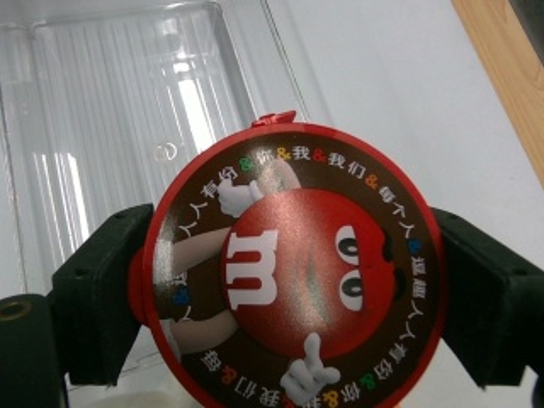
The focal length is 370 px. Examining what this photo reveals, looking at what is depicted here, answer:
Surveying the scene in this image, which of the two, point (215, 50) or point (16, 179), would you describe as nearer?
point (16, 179)

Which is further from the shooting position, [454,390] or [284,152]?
[454,390]

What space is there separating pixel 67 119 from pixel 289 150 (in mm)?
234

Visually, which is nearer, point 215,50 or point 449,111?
point 215,50

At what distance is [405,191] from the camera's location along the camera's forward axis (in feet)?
0.268

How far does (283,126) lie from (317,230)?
0.023 metres

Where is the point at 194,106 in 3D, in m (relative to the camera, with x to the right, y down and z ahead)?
(-0.059, -0.074, 0.277)

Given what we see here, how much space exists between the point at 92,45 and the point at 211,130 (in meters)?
0.113

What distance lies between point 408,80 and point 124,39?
0.239 metres

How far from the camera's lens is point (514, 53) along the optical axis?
0.391 meters

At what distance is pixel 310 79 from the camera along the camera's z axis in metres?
0.307

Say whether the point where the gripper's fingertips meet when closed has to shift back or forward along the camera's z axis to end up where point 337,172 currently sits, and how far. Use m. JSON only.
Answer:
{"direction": "back", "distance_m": 0.033}

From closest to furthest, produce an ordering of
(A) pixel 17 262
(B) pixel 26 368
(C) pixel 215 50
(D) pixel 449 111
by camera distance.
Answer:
(B) pixel 26 368
(A) pixel 17 262
(C) pixel 215 50
(D) pixel 449 111

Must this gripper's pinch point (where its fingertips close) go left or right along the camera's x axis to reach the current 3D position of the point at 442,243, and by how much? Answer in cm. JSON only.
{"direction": "right", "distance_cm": 3.6}

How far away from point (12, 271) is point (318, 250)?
8.84 inches

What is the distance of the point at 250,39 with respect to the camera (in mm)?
305

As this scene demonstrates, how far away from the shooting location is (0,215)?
0.743 ft

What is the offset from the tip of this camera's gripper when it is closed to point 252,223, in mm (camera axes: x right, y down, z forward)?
(-6, -2, -36)

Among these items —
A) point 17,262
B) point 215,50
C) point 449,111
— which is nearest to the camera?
point 17,262

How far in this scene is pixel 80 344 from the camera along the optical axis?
2.57 inches

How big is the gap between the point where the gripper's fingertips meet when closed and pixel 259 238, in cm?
3.7

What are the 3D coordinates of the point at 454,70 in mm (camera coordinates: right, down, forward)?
(164, -121, 342)

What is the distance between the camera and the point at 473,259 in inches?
2.96

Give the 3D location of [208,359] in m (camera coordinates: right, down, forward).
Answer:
(-0.013, 0.031, 0.073)

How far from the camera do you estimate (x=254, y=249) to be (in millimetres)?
76

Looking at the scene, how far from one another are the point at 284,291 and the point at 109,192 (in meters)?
0.205

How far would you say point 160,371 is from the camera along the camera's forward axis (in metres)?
0.222
